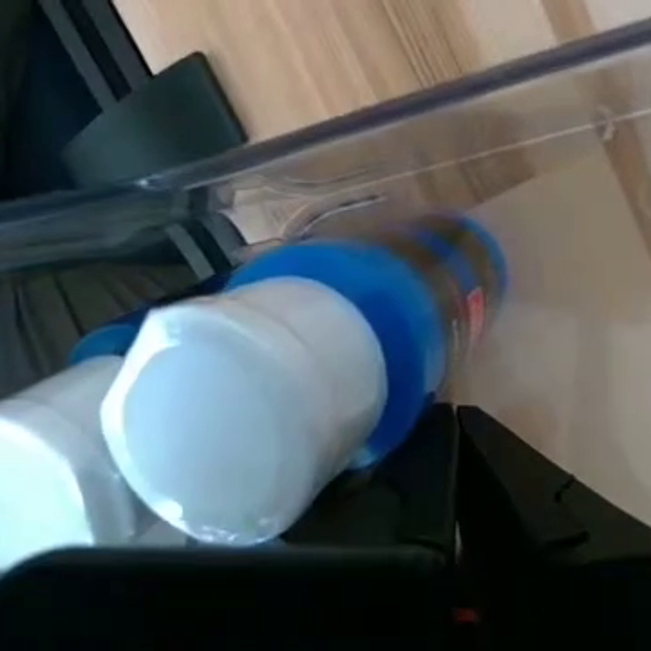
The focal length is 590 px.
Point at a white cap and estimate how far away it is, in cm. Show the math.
Pixel: (248, 391)
Edges: (163, 518), (318, 285)
Span in the image = √((318 - 163)² + (518 - 285)²) = 280 px
Real span ≈ 3.2 cm
Distance from the camera = focal length · real span / span in the image = 590 · 3.2 / 280 = 6.7 cm
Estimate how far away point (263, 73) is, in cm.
15.2
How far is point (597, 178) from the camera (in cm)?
13.7
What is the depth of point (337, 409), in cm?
6.7
